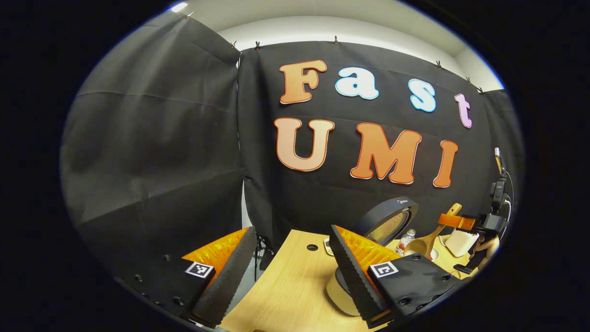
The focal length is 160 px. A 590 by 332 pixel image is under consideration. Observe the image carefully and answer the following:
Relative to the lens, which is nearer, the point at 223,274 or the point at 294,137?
the point at 223,274

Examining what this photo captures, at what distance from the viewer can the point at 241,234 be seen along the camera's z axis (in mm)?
127

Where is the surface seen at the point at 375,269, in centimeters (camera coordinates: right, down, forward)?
(4.8, 6.8, 6.3)

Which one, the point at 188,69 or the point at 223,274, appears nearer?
the point at 223,274

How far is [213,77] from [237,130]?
403 mm

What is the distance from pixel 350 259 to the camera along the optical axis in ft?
0.28

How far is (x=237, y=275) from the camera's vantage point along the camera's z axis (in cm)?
8.1

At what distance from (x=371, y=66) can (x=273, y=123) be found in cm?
70.9

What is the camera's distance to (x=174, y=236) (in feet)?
1.35

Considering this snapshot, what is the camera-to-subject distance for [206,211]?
0.61 meters

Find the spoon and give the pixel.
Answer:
(428,241)

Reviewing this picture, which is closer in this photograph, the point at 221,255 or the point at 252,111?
the point at 221,255

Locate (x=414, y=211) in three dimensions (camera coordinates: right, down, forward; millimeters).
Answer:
(325, 139, 310)

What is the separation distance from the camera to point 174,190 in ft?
1.48

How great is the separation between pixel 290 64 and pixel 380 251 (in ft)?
3.35

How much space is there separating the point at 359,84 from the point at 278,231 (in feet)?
4.02

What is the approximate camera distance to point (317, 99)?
0.75m

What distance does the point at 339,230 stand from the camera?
134 mm
